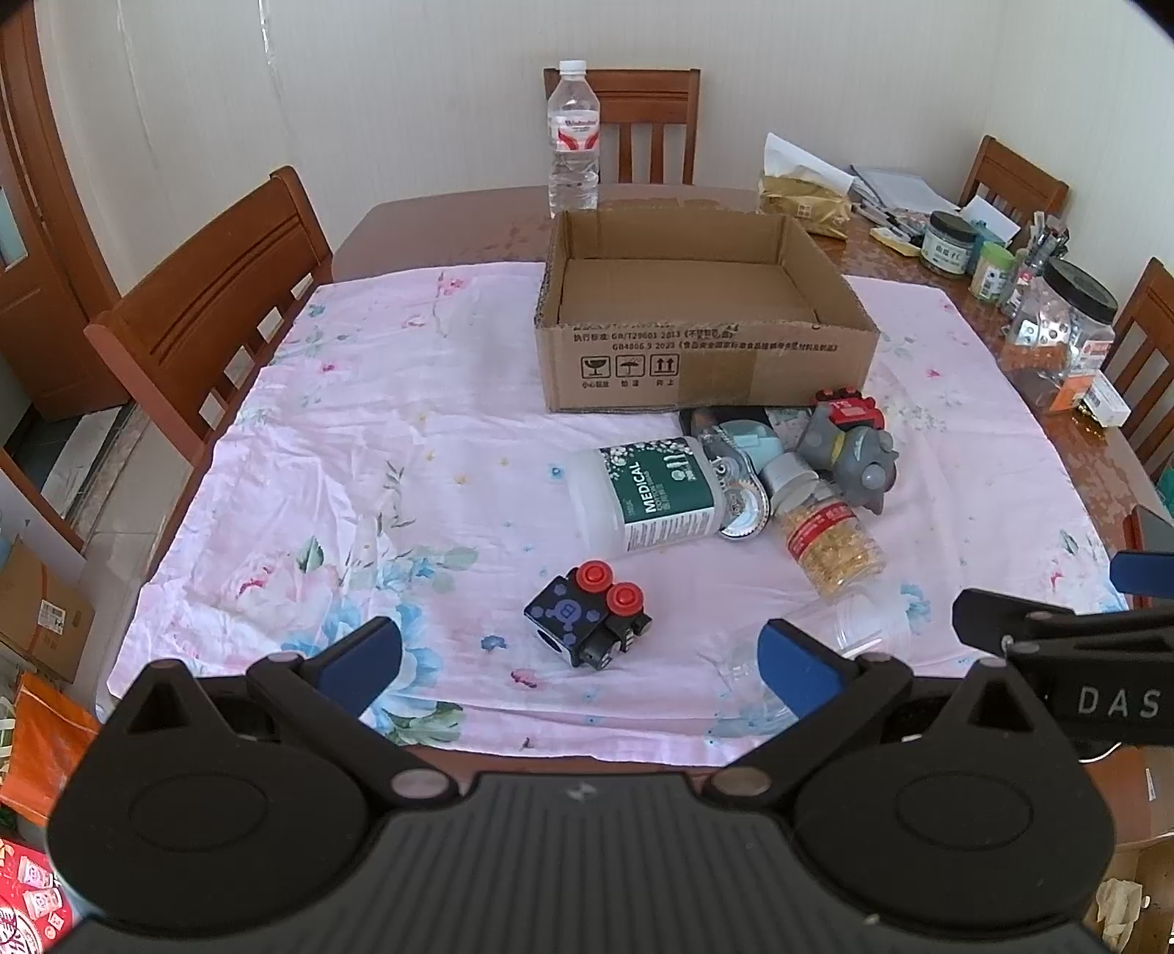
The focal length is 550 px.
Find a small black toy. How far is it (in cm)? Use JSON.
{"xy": [585, 614], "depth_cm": 27.4}
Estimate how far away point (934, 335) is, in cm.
48.7
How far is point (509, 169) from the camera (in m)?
1.290
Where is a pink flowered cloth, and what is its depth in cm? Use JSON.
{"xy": [389, 465], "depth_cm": 37.6}
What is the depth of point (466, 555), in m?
0.330
